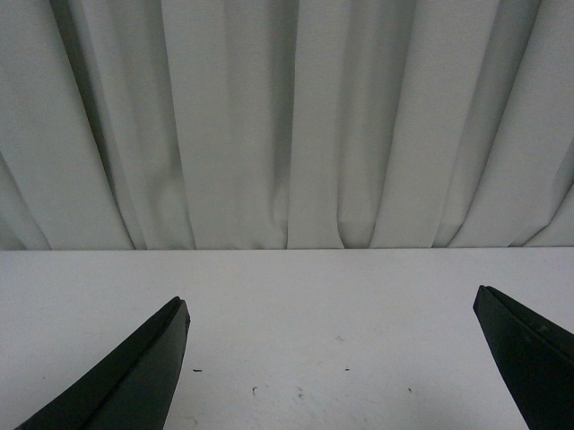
Query: I'm trying to tell which is farther from the camera, the point at (154,344) or the point at (375,164).
Result: the point at (375,164)
Query: I'm trying to tell which is farther from the camera, the point at (534,342) or the point at (237,47).
Result: the point at (237,47)
Query: I'm trying to tell which is farther from the camera, the point at (439,60) or the point at (30,227).
Result: the point at (30,227)
Query: Tell me how far into the scene the point at (238,301) sits, measured from the camera. (in centimetres) No need to be exact. Don't use digits.
Result: forty-four centimetres
Query: what is distance between the point at (30,227) and the point at (154,344)
(in centimetres) No need to be exact. Don't use digits.
Result: fifty-three centimetres
Query: how far between the point at (375,164) and the point at (237,47)
(in centimetres) No need to be exact. Don't use digits.
Result: twenty-one centimetres
